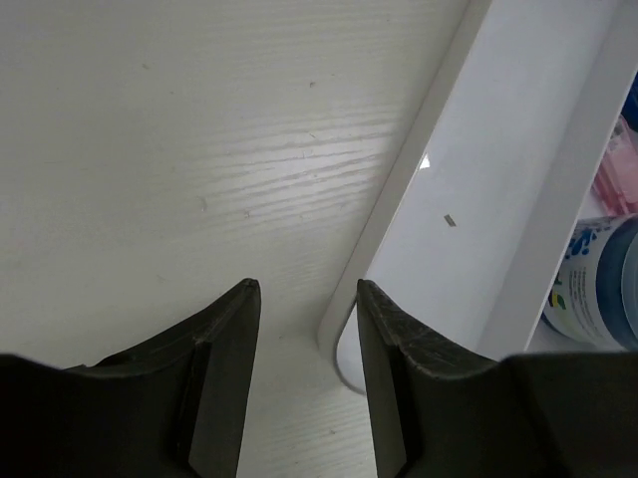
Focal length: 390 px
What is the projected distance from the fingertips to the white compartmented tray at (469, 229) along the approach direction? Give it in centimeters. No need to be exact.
5
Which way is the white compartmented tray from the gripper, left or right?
right
